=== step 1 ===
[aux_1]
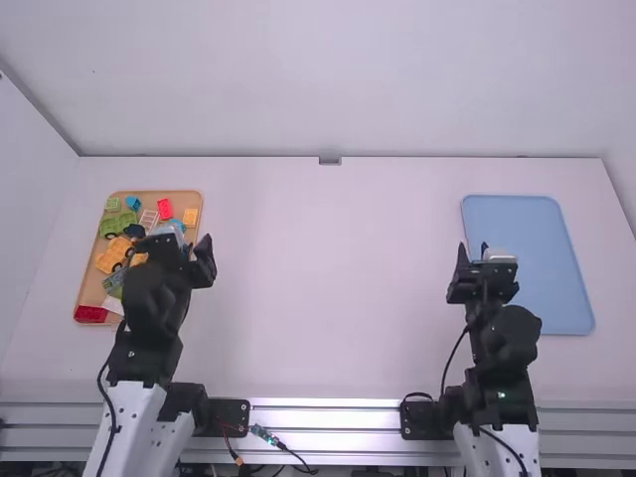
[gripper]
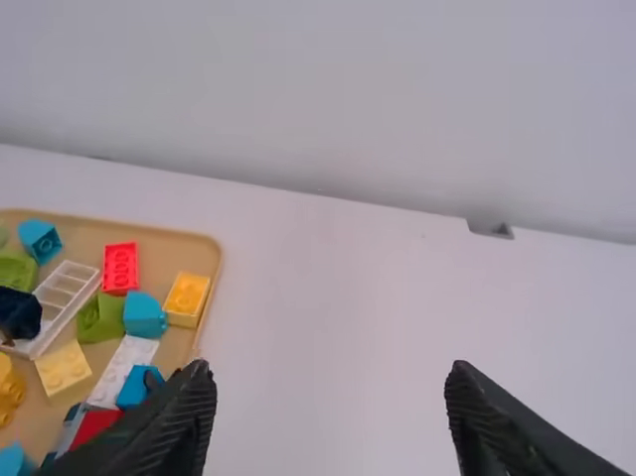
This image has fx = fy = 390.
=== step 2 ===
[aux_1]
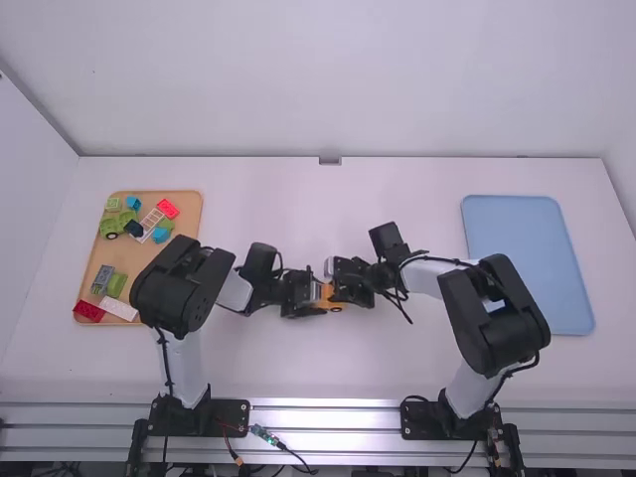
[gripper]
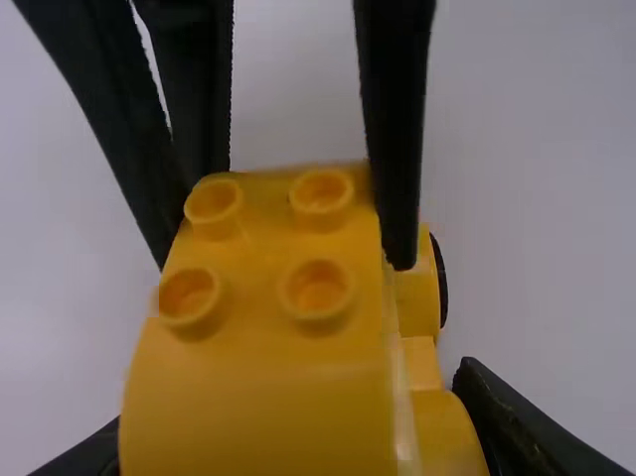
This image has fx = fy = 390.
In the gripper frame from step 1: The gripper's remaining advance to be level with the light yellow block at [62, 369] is 15.9 cm.
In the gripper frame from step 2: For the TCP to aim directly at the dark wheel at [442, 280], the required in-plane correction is 2.8 cm to the right and 2.1 cm up.
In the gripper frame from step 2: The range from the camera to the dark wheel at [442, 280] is 9.7 cm.
